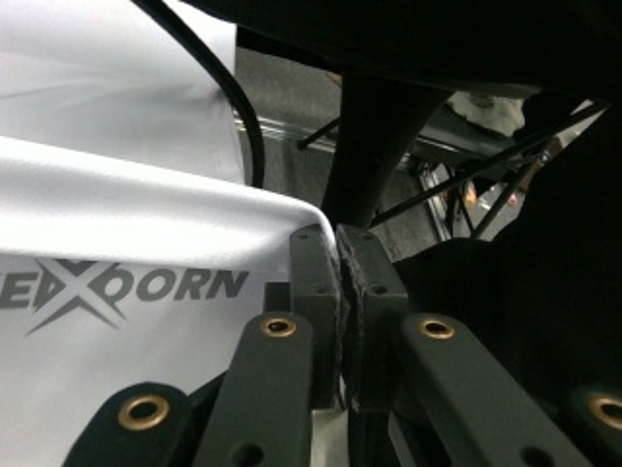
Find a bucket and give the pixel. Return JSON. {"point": null}
Is the separation between pixel column 193, row 115 and the camera under 50 centimeters? Return JSON. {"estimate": true}
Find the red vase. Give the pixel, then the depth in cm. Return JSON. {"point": null, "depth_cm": null}
Point to a grey VEXOORN logo, then give the depth in cm. Return JSON. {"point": [103, 287], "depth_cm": 17.4}
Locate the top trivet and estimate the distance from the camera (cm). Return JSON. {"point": null, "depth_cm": null}
